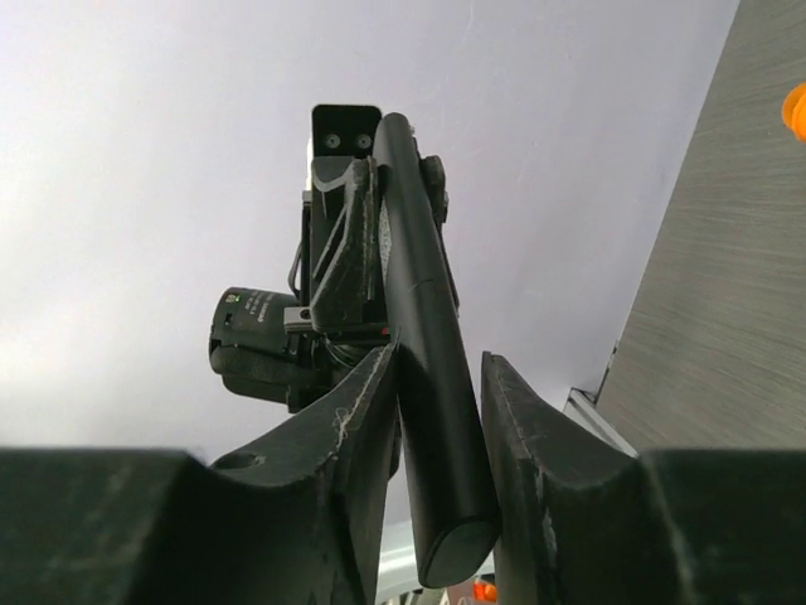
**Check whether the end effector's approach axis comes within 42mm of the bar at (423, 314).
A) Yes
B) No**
A

